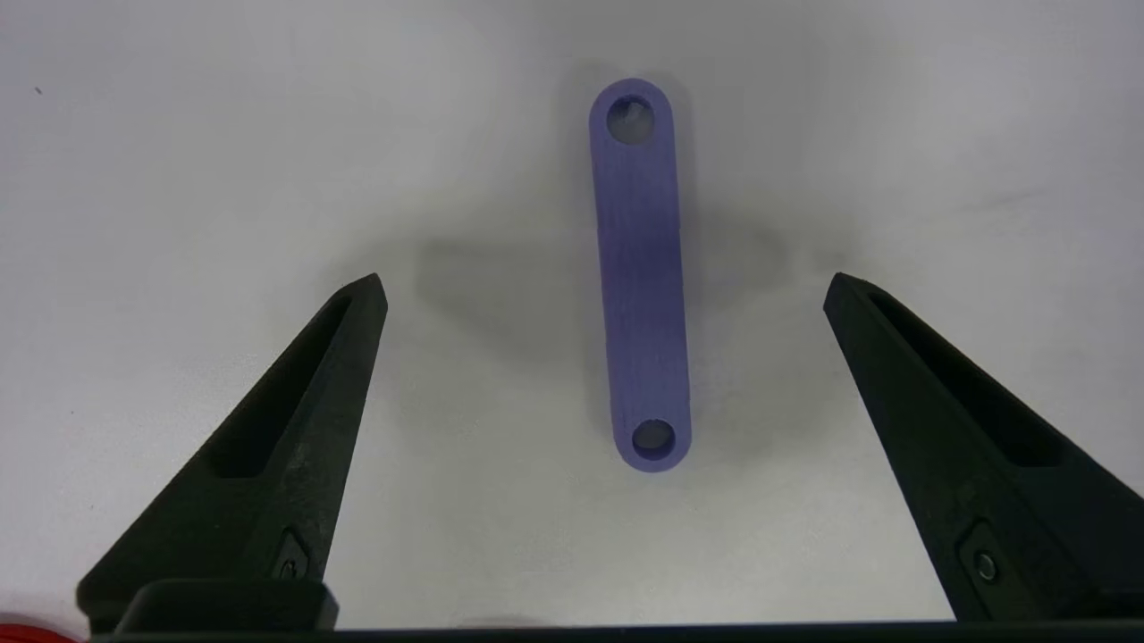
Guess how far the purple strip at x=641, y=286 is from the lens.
0.128 m
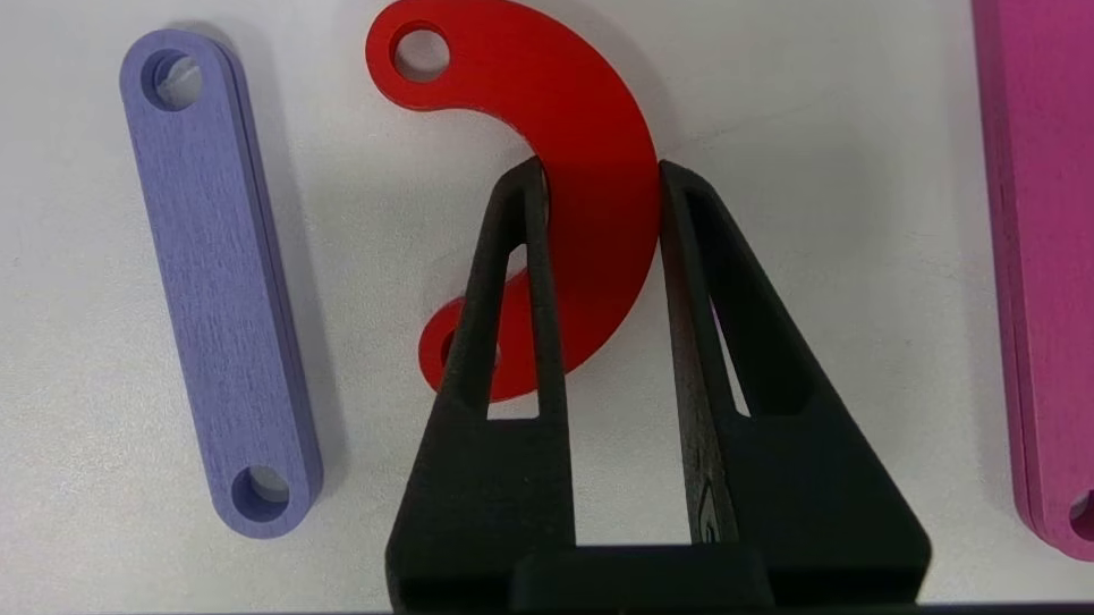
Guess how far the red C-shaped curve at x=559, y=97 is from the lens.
0.115 m
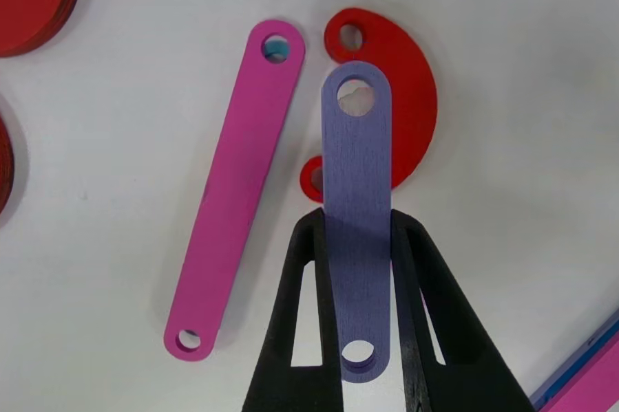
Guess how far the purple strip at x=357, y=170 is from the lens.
0.117 m
